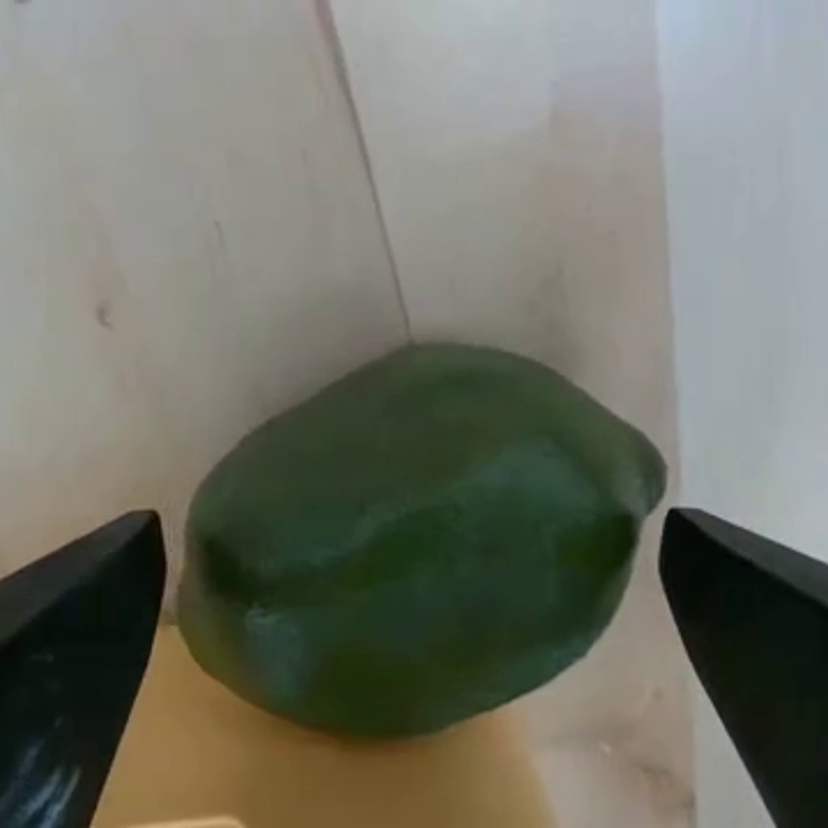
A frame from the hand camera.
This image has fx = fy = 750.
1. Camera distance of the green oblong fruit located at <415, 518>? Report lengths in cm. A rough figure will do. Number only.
10
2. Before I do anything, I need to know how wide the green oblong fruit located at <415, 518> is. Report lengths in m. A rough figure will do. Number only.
0.06
